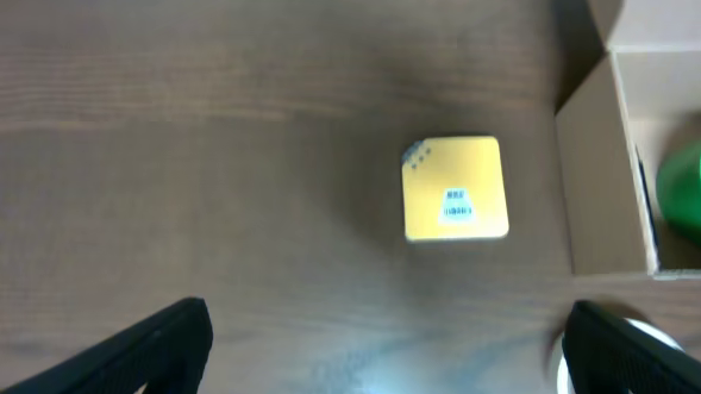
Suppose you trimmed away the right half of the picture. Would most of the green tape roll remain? no
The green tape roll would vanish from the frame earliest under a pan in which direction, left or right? left
